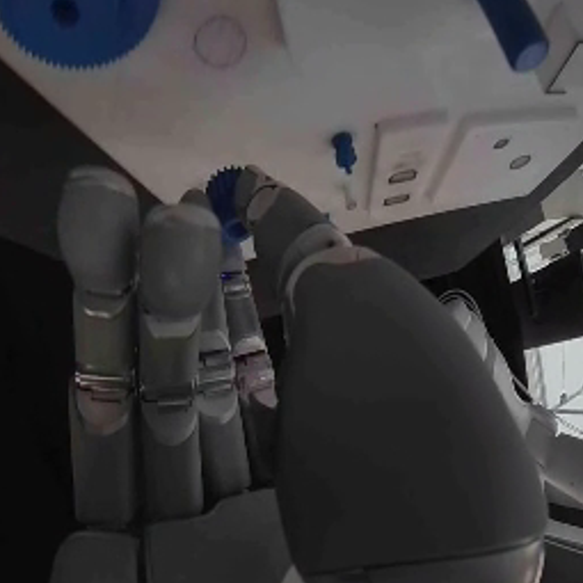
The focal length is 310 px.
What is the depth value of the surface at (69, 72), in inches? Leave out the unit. 4
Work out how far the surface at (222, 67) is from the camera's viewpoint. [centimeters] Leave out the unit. 13
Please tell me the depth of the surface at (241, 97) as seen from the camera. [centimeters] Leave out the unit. 14
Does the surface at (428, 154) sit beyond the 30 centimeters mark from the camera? no
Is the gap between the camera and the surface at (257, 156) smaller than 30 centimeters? yes
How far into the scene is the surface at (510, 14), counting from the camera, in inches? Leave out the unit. 3
